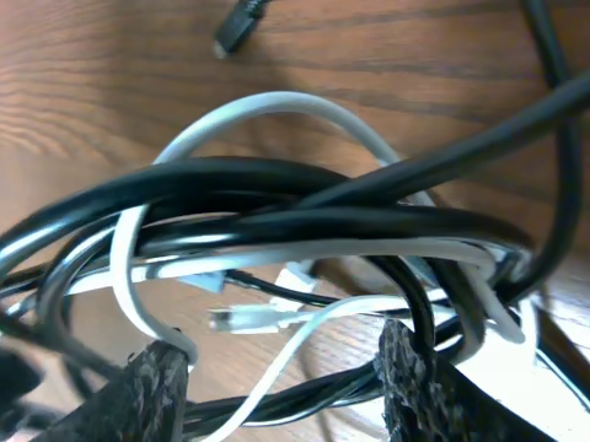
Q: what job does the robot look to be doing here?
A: handling or untangling cables
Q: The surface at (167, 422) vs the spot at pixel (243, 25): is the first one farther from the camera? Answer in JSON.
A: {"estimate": false}
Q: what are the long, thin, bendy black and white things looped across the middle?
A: cables
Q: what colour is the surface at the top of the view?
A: It's brown.
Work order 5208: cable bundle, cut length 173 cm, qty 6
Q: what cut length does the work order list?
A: 173 cm
